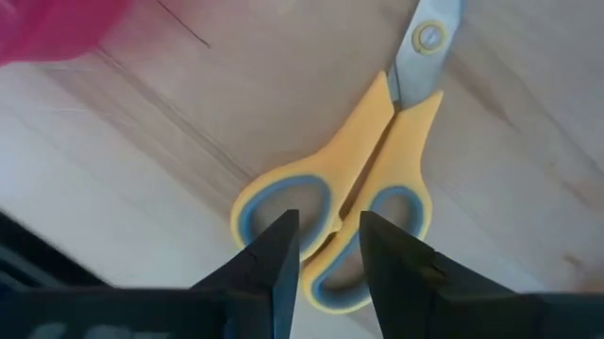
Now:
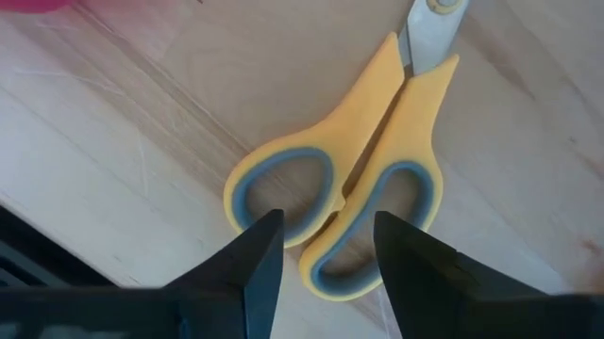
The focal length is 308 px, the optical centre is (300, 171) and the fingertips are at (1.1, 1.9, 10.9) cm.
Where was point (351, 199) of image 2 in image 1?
[347, 221]
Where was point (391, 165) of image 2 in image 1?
[383, 189]
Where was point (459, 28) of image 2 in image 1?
[443, 67]
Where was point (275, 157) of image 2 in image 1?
[277, 184]
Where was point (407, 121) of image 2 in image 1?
[397, 151]
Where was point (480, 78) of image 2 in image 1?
[464, 110]
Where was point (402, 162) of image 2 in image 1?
[393, 187]
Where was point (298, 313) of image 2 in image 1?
[302, 325]
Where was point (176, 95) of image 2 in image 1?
[184, 127]
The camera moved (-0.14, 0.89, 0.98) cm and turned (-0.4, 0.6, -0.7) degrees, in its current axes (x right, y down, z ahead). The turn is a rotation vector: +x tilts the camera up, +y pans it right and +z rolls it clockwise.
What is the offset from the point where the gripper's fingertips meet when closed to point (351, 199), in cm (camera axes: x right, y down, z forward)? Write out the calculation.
Same point in image 1: (347, 221)
Lens distortion: small
With the camera's turn undone = (347, 221) rotated by (0.4, -0.6, 0.7) degrees = (343, 219)
Disparity in y = 219 − 199 = 20 px
Pixels from centre = 219 − 171 = 48 px
Depth = (focal length × move down − pixels from centre × move ahead) ÷ disparity = (308 × 0.89 − 48 × 0.98) ÷ 20 = (274.12 − 47.04) ÷ 20 = 227.08 ÷ 20 = 11.4 cm
Right of the camera = (x − centre x) × depth ÷ focal length = (351 − 300) × 11.4 ÷ 308 = 1.9 cm
Down from the camera = (y − centre y) × depth ÷ focal length = (199 − 171) × 11.4 ÷ 308 = 1.0 cm
Offset = (right, down, depth) − fingertips = (1.9, 1.0, 11.4) − (1.1, 1.9, 10.9) = (0.8, -0.9, 0.5) cm
If I closed now, would that point be between the fingertips? maybe
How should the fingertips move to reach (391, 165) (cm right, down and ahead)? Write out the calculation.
Same point in image 1: (383, 189)
Lens distortion: small
With the camera's turn undone = (383, 189) rotated by (0.4, -0.6, 0.7) degrees = (379, 188)
Disparity in y = 188 − 165 = 23 px
Pixels from centre = 188 − 171 = 17 px
Depth = (focal length × move down − pixels from centre × move ahead) ÷ disparity = (308 × 0.89 − 17 × 0.98) ÷ 23 = (274.12 − 16.66) ÷ 23 = 257.46 ÷ 23 = 11.2 cm
Right of the camera = (x − centre x) × depth ÷ focal length = (391 − 300) × 11.2 ÷ 308 = 3.3 cm
Down from the camera = (y − centre y) × depth ÷ focal length = (165 − 171) × 11.2 ÷ 308 = -0.2 cm
Offset = (right, down, depth) − fingertips = (3.3, -0.2, 11.2) − (1.1, 1.9, 10.9) = (2.2, -2.1, 0.3) cm
If I closed now, would that point be between the fingertips? no
